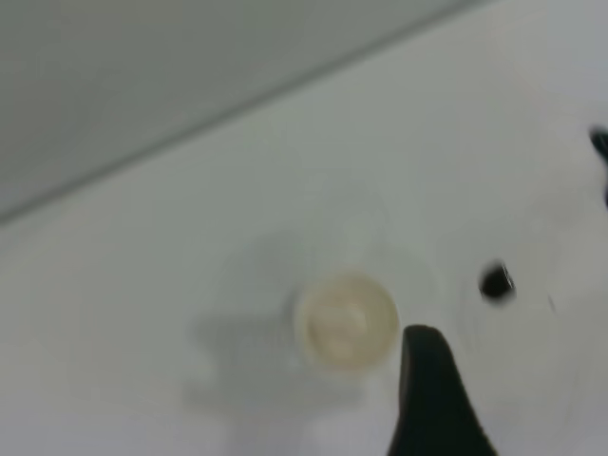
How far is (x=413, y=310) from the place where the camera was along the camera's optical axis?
598mm

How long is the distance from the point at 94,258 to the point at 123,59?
20.5 cm

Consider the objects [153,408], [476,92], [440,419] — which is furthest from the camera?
[476,92]

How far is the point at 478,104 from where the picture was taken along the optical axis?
25.41 inches

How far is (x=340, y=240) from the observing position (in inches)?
24.05

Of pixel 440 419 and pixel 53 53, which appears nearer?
pixel 440 419

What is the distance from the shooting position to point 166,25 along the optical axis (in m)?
0.517

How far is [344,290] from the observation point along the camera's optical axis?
598mm

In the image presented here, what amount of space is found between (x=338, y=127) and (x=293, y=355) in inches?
9.84

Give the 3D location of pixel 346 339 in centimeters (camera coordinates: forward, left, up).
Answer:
(58.9, -3.6, -10.6)

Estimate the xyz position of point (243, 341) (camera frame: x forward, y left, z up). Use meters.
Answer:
(0.589, 0.067, -0.108)

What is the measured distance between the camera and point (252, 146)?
0.631 meters

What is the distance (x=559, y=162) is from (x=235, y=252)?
361mm

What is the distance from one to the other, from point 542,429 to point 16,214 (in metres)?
0.576

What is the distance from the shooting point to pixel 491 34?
66.3cm

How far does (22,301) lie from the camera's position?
0.593 meters

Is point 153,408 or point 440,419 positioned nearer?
point 440,419

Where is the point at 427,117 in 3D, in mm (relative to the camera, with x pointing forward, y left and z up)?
(642, -129, 129)

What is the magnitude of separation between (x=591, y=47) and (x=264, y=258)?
43.8 cm

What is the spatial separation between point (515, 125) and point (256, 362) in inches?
14.84

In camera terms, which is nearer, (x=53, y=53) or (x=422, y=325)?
(x=53, y=53)

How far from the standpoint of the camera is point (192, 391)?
1.898 feet

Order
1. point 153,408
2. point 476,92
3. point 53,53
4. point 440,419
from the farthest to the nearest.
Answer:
point 476,92 > point 153,408 > point 53,53 > point 440,419
